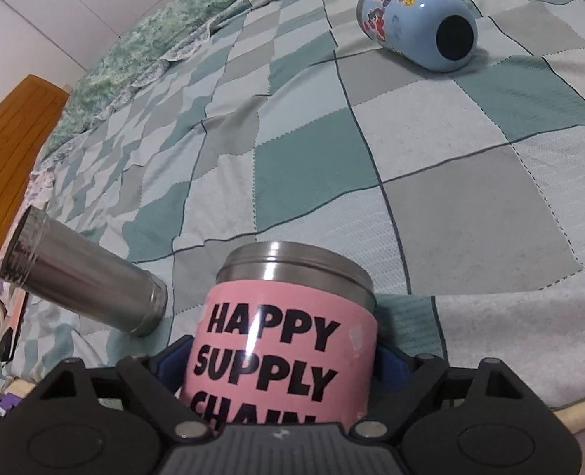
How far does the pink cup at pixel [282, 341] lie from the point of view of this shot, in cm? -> ~8.7 cm
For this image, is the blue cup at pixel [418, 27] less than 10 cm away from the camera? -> no
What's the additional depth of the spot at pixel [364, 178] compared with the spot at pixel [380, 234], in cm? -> ~2.9 cm
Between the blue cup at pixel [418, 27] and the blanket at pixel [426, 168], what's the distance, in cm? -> ~12.9 cm
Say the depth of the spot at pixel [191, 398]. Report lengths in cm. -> ~8.6 cm
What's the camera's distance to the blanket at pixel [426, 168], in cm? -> ~18.9 cm
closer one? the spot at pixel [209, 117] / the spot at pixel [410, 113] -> the spot at pixel [410, 113]
